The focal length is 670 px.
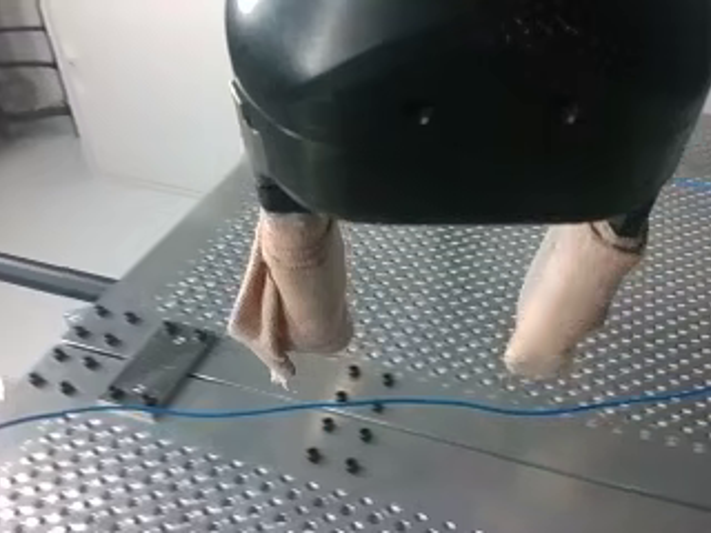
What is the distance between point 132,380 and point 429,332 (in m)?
0.255

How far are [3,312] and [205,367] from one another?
1.367 meters

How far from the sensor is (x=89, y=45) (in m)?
1.854

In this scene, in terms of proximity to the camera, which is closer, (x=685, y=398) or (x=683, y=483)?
(x=683, y=483)

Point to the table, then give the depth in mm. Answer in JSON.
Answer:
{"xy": [198, 500], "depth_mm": 474}

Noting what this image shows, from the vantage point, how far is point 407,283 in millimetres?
666

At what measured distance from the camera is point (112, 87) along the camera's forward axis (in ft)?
6.286

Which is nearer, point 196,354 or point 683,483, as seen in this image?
point 683,483

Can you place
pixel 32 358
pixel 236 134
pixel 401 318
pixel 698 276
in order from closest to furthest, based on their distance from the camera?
1. pixel 401 318
2. pixel 698 276
3. pixel 32 358
4. pixel 236 134

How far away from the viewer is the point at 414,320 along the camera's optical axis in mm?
621

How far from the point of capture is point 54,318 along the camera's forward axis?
170.4cm

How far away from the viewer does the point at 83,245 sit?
6.153 ft

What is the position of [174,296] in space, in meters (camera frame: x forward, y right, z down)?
(0.650, -0.170, 0.029)

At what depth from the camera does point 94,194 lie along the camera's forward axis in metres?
2.084

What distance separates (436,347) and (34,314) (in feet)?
4.651

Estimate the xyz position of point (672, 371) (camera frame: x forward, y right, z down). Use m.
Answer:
(0.563, 0.272, 0.091)

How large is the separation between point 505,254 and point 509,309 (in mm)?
92

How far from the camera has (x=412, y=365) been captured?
1.885ft
